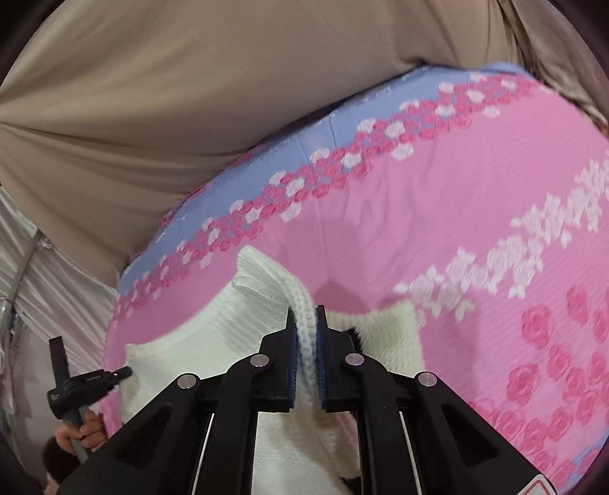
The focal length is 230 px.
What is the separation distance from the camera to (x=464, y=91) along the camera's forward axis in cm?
29.5

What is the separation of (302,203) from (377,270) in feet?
0.589

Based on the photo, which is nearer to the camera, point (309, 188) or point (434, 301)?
point (434, 301)

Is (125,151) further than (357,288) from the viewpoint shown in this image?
Yes

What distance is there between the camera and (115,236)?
659 mm

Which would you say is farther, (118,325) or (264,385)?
(118,325)

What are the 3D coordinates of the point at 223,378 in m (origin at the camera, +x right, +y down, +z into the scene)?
(-0.027, 0.040, 0.067)

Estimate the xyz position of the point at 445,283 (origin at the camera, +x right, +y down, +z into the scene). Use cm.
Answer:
(13.9, 2.8, 20.4)

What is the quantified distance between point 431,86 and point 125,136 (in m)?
0.695

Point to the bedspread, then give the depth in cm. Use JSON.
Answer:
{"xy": [457, 190], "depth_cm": 24.0}

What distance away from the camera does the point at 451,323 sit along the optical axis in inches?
7.22

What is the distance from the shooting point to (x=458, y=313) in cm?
18.4

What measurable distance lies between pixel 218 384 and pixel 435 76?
0.602 metres

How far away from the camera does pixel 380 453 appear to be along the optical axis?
0.040 meters

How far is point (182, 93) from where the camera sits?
1.117ft

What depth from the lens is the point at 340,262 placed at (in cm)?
28.4

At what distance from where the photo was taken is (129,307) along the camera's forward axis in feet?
1.894

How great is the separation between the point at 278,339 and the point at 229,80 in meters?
0.466
